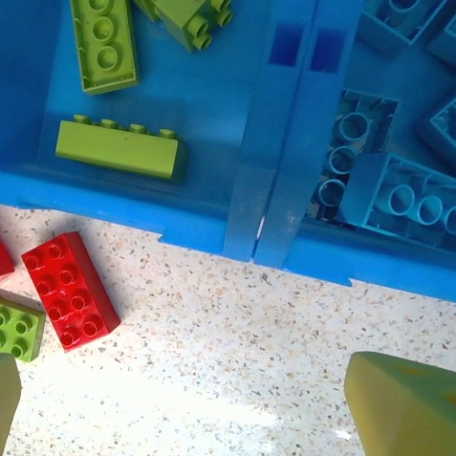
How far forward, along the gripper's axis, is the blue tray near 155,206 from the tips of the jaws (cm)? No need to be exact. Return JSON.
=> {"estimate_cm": 8}
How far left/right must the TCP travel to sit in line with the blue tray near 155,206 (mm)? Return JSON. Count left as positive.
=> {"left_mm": 11}
